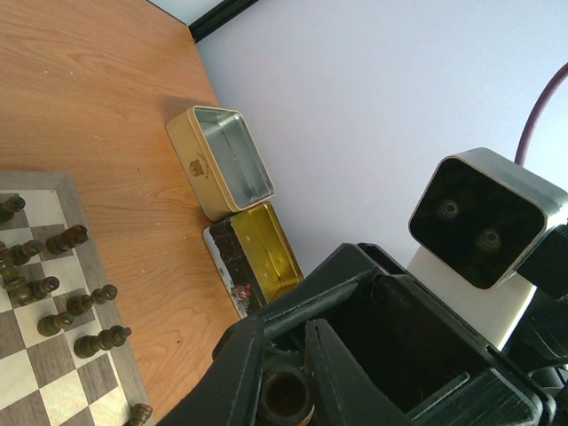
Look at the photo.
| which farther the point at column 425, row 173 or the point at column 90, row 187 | the point at column 425, row 173 |
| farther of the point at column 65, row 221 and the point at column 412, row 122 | the point at column 412, row 122 |
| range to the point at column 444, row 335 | 13.7 centimetres |
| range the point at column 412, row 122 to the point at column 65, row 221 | 61.9 centimetres |
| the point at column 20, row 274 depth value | 26.6 centimetres |
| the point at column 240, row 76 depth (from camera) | 80.6 centimetres |
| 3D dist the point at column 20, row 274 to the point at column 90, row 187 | 14.0 centimetres |
